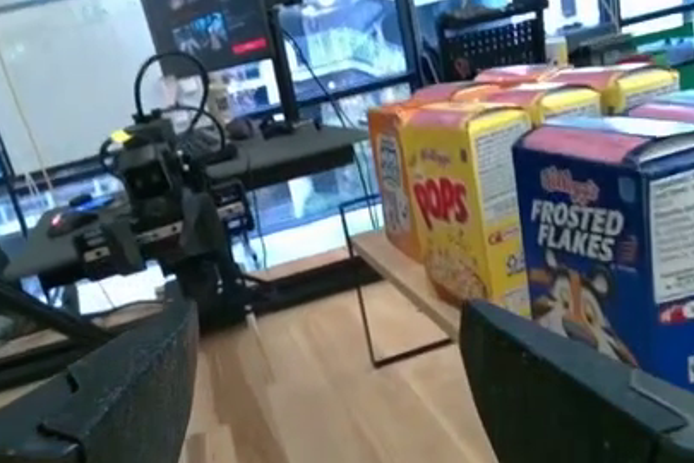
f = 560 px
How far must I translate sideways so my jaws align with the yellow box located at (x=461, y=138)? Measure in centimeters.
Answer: 8.4 right
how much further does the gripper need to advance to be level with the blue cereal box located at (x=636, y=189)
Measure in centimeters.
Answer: 6.6
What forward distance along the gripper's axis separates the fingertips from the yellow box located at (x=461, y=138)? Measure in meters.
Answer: 0.202
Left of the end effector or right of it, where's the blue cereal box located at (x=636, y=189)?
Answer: right
